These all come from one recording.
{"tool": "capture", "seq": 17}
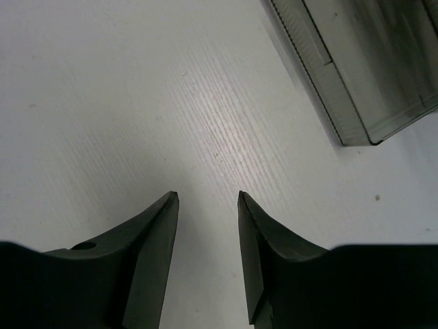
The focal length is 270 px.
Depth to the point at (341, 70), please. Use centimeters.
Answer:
Looks like 29.4 centimetres.
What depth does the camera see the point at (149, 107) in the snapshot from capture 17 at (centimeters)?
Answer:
I'd say 27.3 centimetres.
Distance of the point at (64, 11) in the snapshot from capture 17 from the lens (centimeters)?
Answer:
Looks like 26.4 centimetres.
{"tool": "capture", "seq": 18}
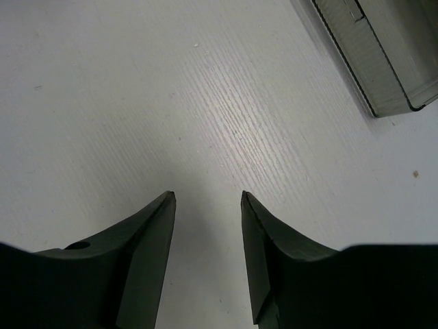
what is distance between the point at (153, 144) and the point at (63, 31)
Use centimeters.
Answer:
approx 13.3 centimetres
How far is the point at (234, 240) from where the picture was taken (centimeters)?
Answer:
Close to 26.0 centimetres.
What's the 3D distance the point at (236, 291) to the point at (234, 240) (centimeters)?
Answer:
5.1 centimetres or so.
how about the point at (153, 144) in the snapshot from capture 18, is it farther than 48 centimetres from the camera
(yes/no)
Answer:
no
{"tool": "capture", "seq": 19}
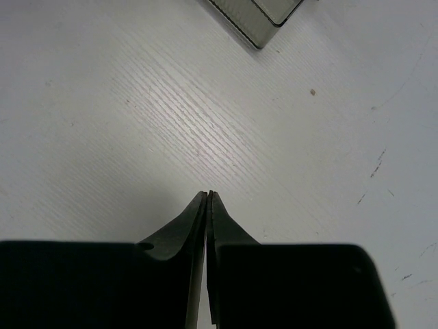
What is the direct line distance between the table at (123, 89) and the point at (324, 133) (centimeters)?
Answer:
Best guess: 20.7 centimetres.
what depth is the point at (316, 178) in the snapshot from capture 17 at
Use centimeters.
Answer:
Approximately 29.2 centimetres.
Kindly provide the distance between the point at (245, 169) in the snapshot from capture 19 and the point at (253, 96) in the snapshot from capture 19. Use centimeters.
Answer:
Roughly 7.4 centimetres in a straight line.
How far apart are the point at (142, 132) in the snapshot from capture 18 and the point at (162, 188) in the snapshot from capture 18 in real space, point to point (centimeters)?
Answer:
5.6 centimetres
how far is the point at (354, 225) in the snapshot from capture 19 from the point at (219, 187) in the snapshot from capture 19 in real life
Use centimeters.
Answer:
It comes to 15.6 centimetres.
